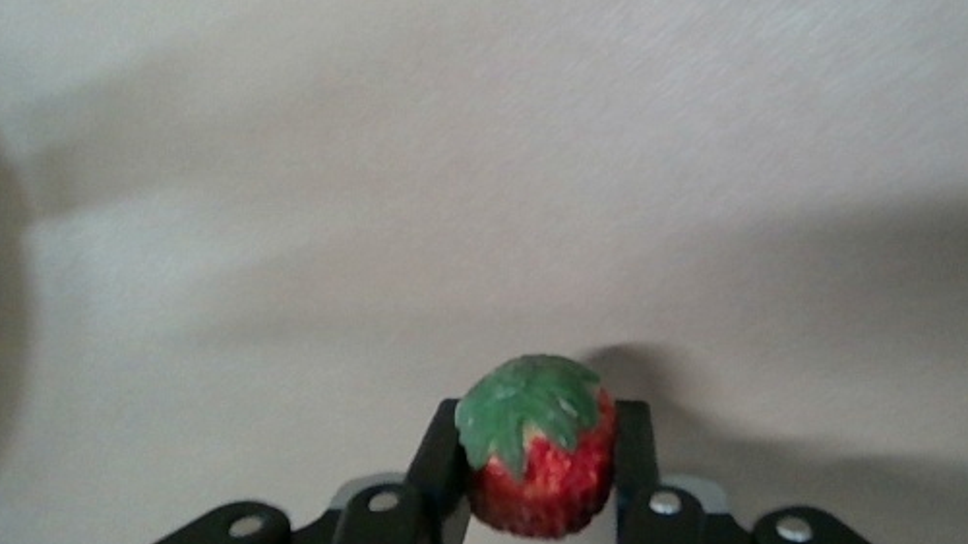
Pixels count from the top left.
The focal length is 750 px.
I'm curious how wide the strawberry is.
about 2.6 cm

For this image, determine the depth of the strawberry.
about 12.5 cm

